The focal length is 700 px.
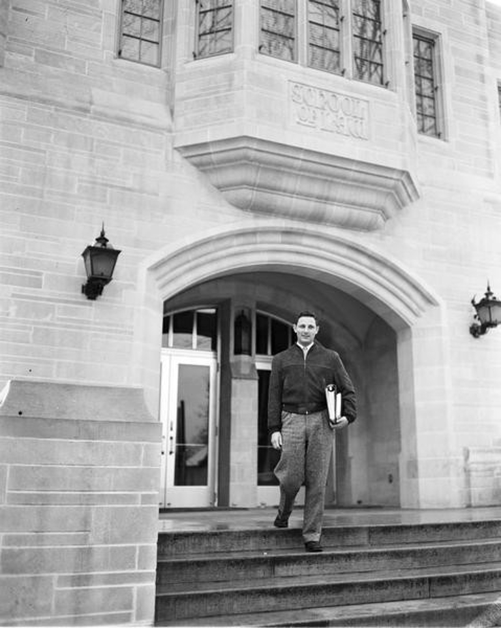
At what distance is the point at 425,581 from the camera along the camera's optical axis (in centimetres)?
493

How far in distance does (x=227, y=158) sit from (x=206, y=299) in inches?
114

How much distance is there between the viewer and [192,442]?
411 inches

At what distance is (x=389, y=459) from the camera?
10453mm

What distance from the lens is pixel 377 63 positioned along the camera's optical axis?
30.9 ft

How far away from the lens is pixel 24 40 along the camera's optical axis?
26.1ft

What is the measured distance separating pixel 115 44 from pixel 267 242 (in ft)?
9.99

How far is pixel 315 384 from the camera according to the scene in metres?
5.27

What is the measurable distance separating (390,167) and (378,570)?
533cm

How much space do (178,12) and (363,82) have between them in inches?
99.9

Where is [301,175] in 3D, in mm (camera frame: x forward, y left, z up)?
(8695, -632, 1734)

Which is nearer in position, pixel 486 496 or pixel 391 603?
pixel 391 603

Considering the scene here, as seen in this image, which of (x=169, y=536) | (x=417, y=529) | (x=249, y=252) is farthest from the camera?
(x=249, y=252)

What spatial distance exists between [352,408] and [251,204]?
13.3ft

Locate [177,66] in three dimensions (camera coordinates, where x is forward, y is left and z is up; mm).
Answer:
(8602, 900, 3063)

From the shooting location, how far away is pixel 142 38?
8.88m

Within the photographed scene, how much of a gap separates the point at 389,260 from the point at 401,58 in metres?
2.74

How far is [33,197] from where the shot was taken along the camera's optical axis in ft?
24.9

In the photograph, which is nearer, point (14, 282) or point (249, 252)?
point (14, 282)

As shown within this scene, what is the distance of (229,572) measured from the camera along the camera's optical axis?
4832 millimetres

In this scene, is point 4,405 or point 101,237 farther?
point 101,237

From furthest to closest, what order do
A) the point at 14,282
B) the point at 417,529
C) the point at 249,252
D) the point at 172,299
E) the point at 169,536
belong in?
1. the point at 172,299
2. the point at 249,252
3. the point at 14,282
4. the point at 417,529
5. the point at 169,536

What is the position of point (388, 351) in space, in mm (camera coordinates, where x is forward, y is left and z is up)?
(10734, -2130, -579)
